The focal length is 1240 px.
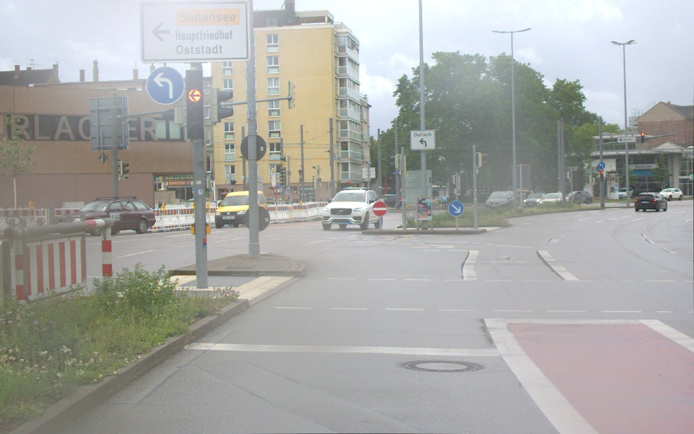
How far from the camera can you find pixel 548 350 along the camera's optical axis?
1226 centimetres

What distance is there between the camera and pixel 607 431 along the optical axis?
8008 millimetres

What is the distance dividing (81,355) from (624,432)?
13.3 feet

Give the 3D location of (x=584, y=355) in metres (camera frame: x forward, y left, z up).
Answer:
(11.81, -2.29, -1.35)

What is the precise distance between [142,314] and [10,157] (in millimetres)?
48388

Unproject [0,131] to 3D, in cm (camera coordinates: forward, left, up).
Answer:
(6627, 1842, 434)

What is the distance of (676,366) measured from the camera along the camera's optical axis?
36.2 ft

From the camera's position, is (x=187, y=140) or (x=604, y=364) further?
(x=187, y=140)

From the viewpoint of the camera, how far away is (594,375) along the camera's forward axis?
417 inches

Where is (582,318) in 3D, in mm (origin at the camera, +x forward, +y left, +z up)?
(15416, -2954, -1306)

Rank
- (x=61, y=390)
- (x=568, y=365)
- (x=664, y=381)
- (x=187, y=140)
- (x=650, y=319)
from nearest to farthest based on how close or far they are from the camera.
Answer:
(x=61, y=390)
(x=664, y=381)
(x=568, y=365)
(x=650, y=319)
(x=187, y=140)

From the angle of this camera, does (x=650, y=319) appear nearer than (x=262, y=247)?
Yes

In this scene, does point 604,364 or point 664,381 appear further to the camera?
point 604,364

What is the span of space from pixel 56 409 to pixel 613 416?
3.80 meters

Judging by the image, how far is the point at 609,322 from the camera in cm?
1481

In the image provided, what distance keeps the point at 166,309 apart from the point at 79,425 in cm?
477

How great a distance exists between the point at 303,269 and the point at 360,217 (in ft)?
102

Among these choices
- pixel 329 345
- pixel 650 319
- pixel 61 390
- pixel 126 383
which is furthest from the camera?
pixel 650 319

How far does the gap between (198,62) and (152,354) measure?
9.52m

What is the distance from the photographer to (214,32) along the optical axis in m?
19.4

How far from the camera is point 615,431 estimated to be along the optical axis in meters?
8.05

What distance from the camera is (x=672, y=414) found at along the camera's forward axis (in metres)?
8.79

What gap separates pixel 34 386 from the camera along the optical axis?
27.0 ft
